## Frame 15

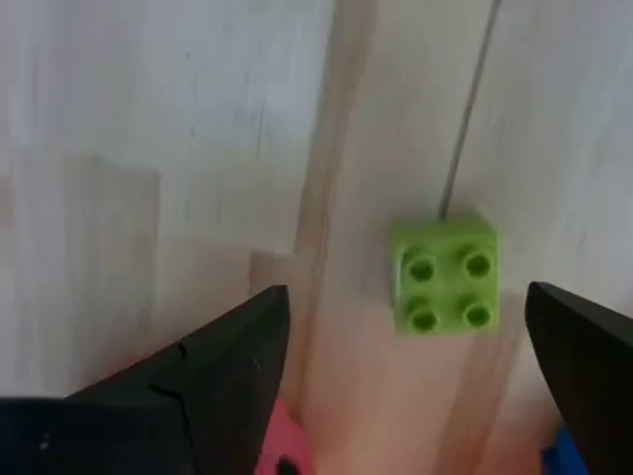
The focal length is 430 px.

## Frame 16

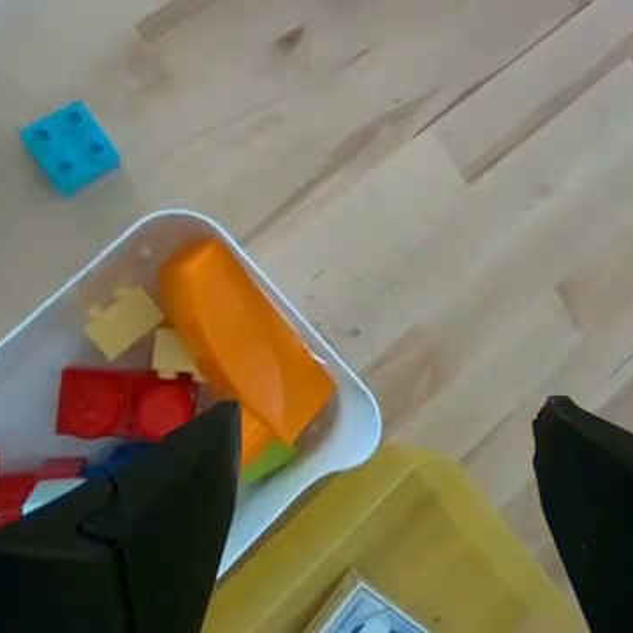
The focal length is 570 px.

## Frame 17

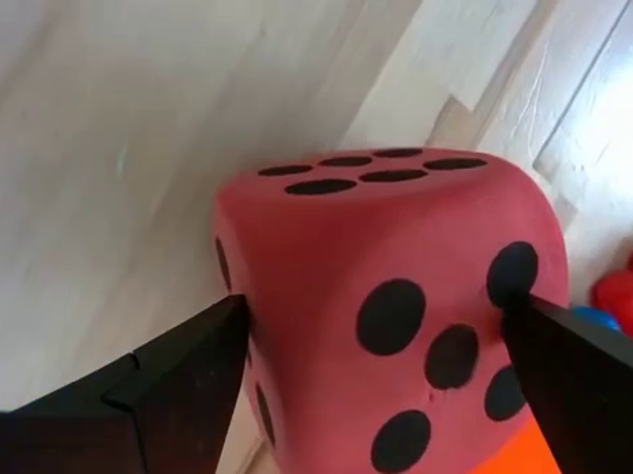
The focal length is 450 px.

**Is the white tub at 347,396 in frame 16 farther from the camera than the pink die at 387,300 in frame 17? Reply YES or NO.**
YES.

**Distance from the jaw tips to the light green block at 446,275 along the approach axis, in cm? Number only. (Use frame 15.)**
1.9

